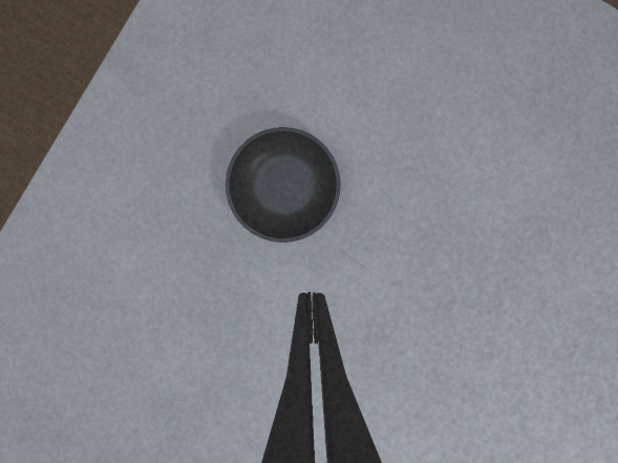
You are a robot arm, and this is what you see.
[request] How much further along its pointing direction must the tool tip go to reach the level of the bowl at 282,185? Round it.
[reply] 6 in
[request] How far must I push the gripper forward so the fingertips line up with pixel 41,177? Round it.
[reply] 7 in
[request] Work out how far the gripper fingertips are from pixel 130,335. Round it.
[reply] 9 in
